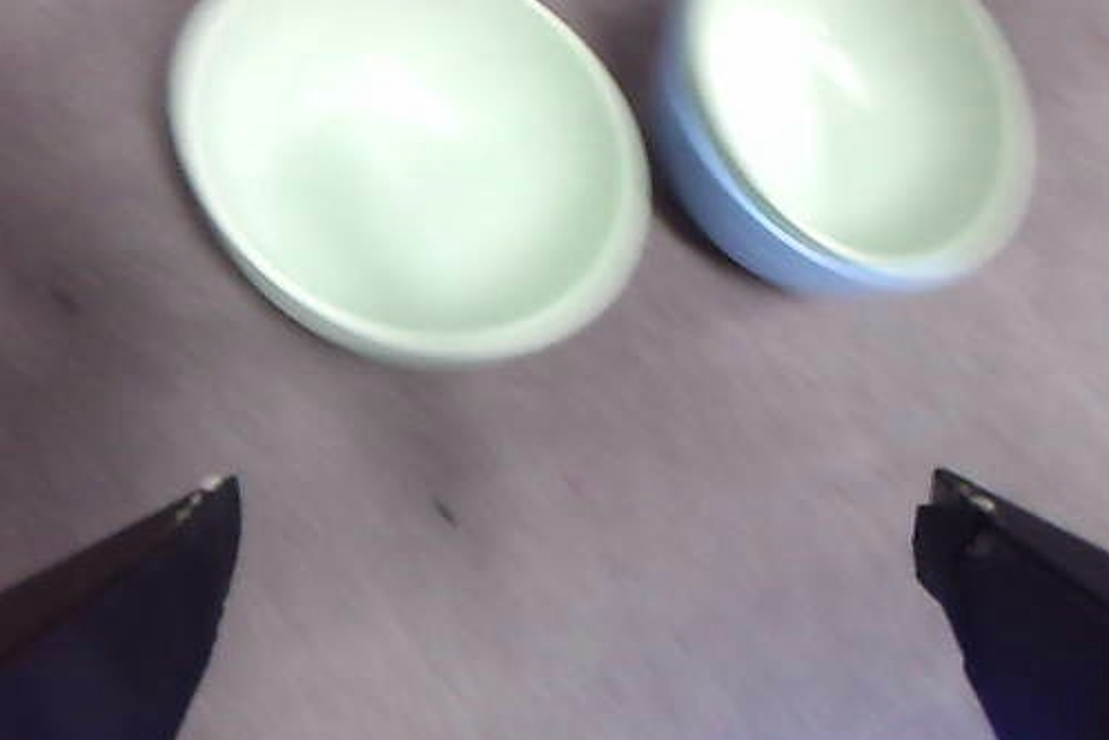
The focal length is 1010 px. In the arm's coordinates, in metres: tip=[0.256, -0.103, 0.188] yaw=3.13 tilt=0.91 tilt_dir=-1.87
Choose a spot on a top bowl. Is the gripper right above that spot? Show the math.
Top bowl: at (858, 85)
Going straight down, the gripper lands at: (366, 695)
Gap right in the picture ~ 0.175 m
Gap up in the picture ~ 0.244 m
Picture right, in the arm's axes = (cos(yaw), sin(yaw)) = (cos(3.13), sin(3.13)) = (-1.000, 0.012)
Picture up, in the arm's axes = (-sin(yaw), cos(yaw)) = (-0.012, -1.000)
Move = gap right * picture right + gap up * picture up = 0.175 * (-1.000, 0.012) + 0.244 * (-0.012, -1.000) = (-0.178, -0.242) m
Target = tip + move = (0.256, -0.103) + (-0.178, -0.242) = (0.078, -0.345) m
Distance to move = sqrt((-0.178)**2 + (-0.242)**2) = 0.300 m
Lined up (within 0.02 m)? 0.300 >= 0.02, so no
